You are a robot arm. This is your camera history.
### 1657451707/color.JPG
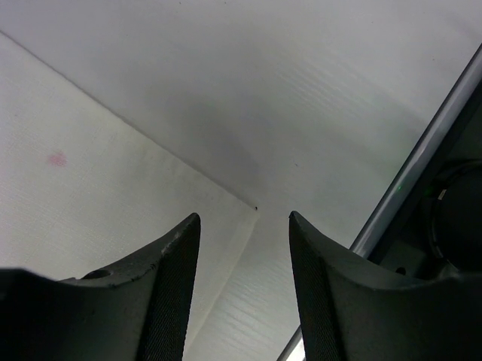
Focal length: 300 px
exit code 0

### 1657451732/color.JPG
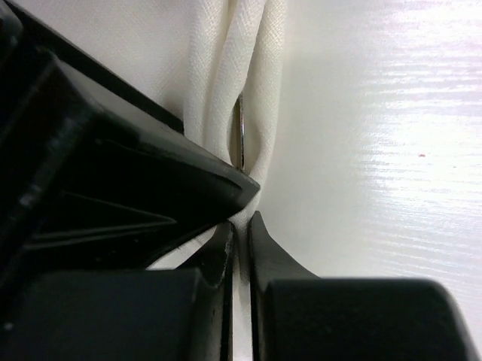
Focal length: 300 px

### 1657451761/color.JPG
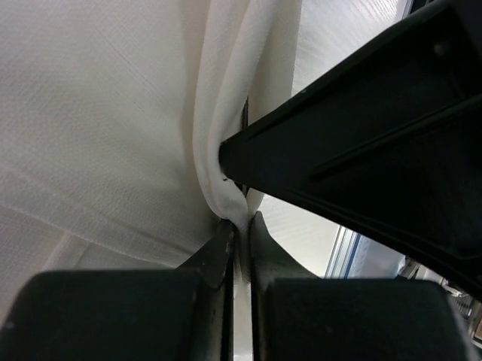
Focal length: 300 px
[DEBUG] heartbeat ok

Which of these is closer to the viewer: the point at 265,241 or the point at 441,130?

The point at 441,130

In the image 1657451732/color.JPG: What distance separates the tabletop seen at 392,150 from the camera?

12.3 cm

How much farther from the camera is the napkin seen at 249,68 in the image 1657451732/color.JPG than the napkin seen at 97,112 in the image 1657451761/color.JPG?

2.8 cm

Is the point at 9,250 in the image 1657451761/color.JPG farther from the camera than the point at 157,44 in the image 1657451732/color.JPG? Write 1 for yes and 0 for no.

0

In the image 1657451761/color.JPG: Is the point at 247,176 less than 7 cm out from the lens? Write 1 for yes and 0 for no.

0

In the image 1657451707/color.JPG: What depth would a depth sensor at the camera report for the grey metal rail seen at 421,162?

17.4 cm

